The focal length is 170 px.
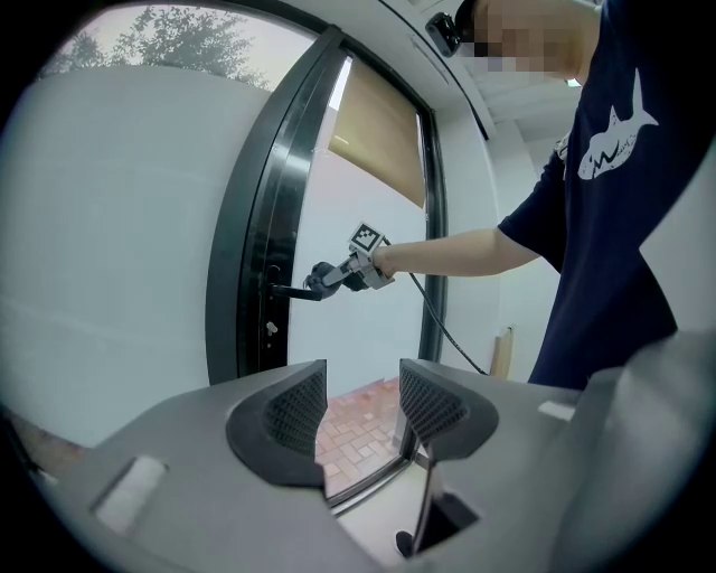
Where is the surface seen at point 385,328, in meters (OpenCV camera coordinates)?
(0.104, 0.182, 0.677)

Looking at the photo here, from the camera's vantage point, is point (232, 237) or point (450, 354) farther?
point (450, 354)

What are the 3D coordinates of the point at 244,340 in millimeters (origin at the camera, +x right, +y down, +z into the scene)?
(-249, 122, 313)

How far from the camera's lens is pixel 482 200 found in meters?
0.79

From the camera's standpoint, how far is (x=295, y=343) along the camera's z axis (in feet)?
1.42

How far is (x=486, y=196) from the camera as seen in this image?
77.1cm

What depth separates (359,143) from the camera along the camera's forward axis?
54.0cm

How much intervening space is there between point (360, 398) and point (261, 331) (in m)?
0.54

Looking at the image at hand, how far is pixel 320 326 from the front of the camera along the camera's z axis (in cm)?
48.4

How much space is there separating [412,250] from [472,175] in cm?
94.4

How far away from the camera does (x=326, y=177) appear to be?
47.4cm

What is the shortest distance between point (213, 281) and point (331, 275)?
254 millimetres

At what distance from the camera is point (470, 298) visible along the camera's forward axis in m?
0.83

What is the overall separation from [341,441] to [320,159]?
3.808 ft

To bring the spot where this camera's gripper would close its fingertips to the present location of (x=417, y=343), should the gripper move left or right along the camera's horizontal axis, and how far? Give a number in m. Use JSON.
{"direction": "right", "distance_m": 0.303}

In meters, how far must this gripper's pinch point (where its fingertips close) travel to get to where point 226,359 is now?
0.34

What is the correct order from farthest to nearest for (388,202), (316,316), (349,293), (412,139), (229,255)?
(412,139)
(388,202)
(349,293)
(316,316)
(229,255)

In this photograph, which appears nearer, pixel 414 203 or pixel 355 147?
pixel 355 147

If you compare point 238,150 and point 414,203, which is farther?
point 414,203

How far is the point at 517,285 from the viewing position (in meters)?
1.08

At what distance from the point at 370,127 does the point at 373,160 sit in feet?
0.59

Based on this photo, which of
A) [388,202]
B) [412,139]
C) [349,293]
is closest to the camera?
[349,293]

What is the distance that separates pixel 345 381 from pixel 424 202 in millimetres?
952

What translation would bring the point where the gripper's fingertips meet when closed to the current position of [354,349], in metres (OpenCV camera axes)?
(-0.029, 0.176, 0.459)

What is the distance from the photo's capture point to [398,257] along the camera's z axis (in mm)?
384

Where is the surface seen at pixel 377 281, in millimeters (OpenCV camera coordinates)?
(43, -7, 410)

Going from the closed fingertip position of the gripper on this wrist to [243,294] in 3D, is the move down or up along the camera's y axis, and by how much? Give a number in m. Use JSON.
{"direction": "up", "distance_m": 0.031}
